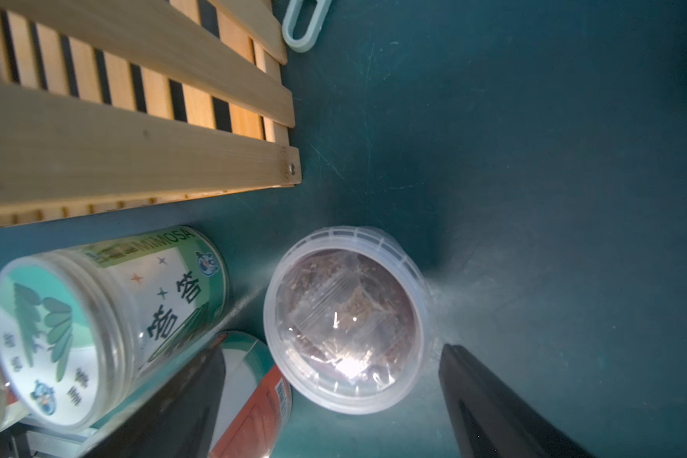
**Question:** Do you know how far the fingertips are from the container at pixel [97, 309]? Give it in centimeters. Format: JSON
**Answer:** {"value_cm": 10.9}

